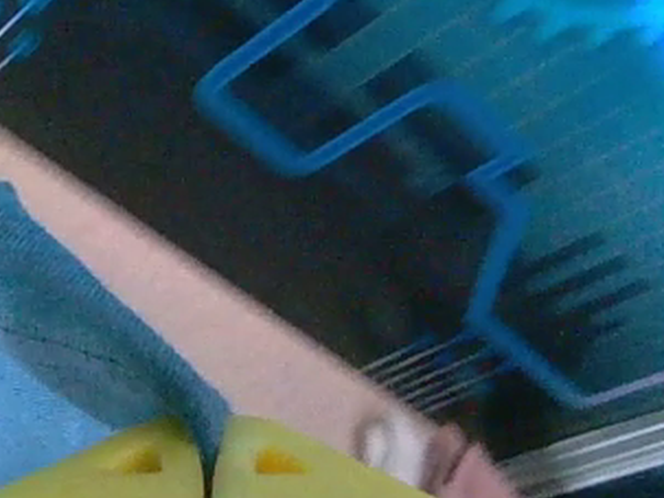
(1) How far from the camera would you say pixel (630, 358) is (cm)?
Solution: 92.5 cm
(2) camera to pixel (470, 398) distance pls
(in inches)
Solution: 38.6 in
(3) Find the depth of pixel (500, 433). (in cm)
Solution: 104.0 cm
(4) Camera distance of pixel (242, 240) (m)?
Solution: 0.762 m
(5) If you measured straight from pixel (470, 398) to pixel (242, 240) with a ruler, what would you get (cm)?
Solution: 35.5 cm
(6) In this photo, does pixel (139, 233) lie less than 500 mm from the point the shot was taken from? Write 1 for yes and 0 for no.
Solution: 0
